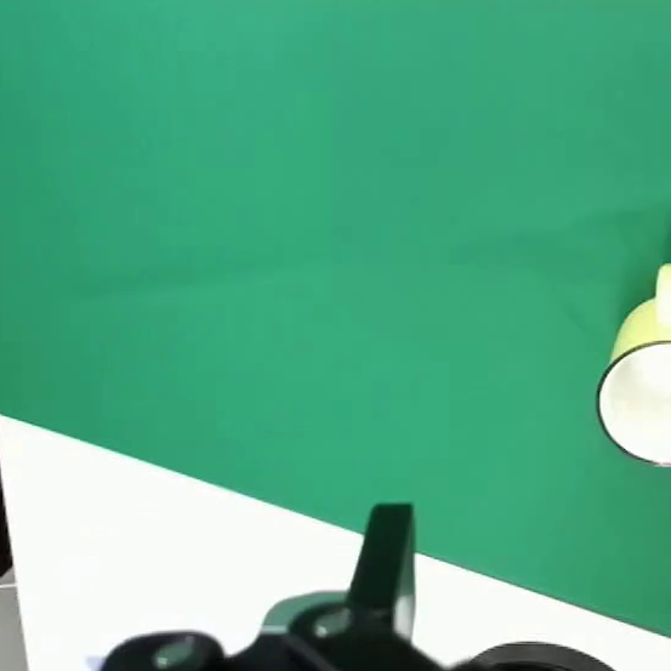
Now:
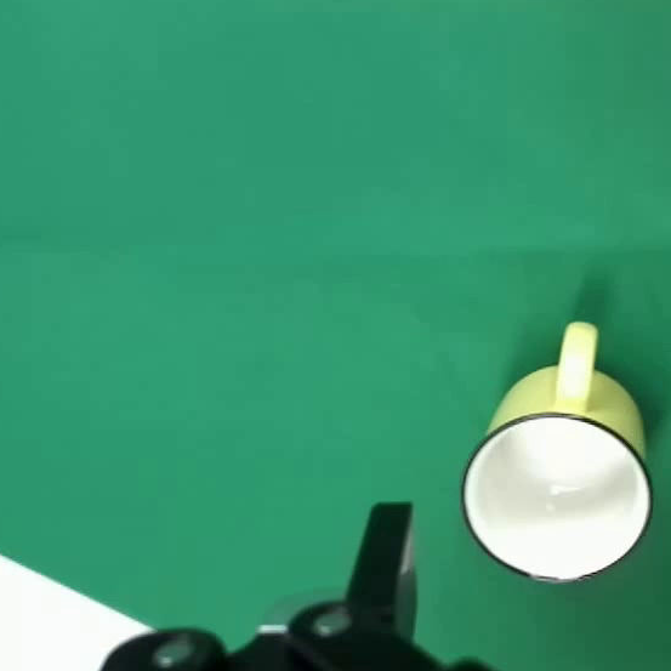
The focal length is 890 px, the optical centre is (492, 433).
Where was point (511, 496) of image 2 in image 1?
[634, 405]
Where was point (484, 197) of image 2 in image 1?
[582, 173]
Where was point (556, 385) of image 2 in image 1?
[656, 317]
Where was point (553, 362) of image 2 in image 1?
[653, 296]
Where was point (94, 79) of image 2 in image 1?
[274, 132]
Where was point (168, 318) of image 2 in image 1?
[352, 301]
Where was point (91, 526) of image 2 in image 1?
[316, 463]
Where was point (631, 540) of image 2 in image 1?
out of view
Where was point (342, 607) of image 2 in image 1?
on the gripper
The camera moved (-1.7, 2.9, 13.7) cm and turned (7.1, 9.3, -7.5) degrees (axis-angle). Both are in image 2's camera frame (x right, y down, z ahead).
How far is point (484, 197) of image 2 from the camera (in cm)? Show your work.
Match in image 1: (582, 173)
Lens distortion: small
With the camera's turn undone = (582, 173) rotated by (-7.1, -9.3, 7.5) degrees = (462, 294)
Shift in y = 294 - 197 = 97 px
Pixels from centre = 294 - 433 = -139 px
Depth = (focal length × move down - pixels from centre × move ahead) / shift = (890 × 2.9 - (-139) × 13.7) / 97 = (2581 - (-1904.3)) / 97 = 4485.3 / 97 = 46.2 cm
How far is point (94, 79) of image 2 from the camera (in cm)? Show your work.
Match in image 1: (274, 132)
Lens distortion: small
With the camera's turn undone = (274, 132) rotated by (-7.1, -9.3, 7.5) degrees = (160, 203)
Shift in y = 203 - 79 = 124 px
Pixels from centre = 203 - 433 = -230 px
Depth = (focal length × move down - pixels from centre × move ahead) / shift = (890 × 2.9 - (-230) × 13.7) / 124 = (2581 - (-3151)) / 124 = 5732 / 124 = 46.2 cm
